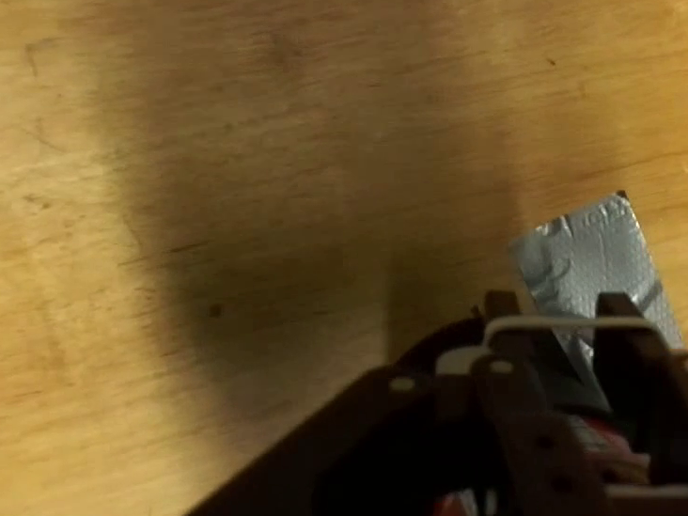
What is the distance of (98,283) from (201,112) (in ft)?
0.22

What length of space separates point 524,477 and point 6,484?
0.729ft

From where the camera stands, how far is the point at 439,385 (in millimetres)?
126

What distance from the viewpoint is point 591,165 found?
24.0 cm

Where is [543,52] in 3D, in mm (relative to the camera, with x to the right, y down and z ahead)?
(70, -73, 234)

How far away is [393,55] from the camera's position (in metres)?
0.23

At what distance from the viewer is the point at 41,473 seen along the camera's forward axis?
255 mm

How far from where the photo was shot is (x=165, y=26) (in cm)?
23.4

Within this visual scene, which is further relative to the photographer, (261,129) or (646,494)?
(261,129)

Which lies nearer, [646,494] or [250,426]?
[646,494]

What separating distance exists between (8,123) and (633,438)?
211mm

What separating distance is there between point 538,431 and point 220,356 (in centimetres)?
16.9

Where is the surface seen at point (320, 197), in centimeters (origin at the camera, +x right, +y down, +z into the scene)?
(-0.8, -2.1, 24.2)

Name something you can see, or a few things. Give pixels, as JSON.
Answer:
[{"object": "pale rubber band", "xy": [570, 322]}]

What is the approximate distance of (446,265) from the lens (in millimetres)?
245

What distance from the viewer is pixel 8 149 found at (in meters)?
0.24

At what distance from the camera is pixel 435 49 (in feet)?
0.77

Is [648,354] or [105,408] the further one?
[105,408]
